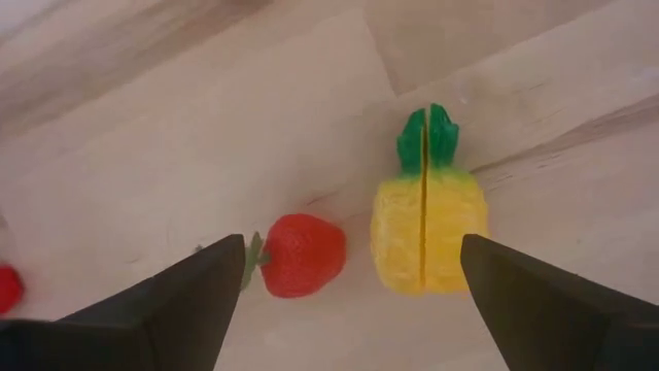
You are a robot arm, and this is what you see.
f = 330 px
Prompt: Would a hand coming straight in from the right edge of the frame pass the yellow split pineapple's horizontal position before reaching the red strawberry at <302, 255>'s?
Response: Yes.

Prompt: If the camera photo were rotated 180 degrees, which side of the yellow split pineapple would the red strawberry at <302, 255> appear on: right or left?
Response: Right.

